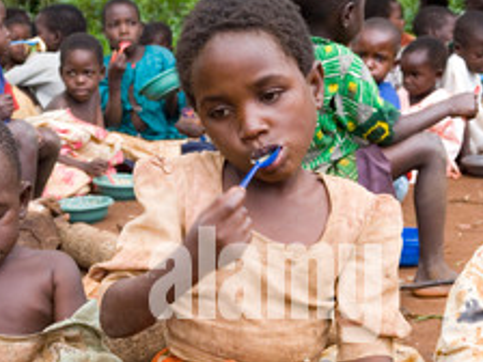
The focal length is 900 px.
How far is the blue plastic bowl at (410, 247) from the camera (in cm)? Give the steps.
Endpoints: (412, 226), (409, 267)
Actual size: about 18.8 cm
Apparent size = sqrt((412 - 409)^2 + (267 - 226)^2) = 41 px
Depth = focal length * actual size / apparent size = 900 * 18.8 / 41 = 412.7 cm
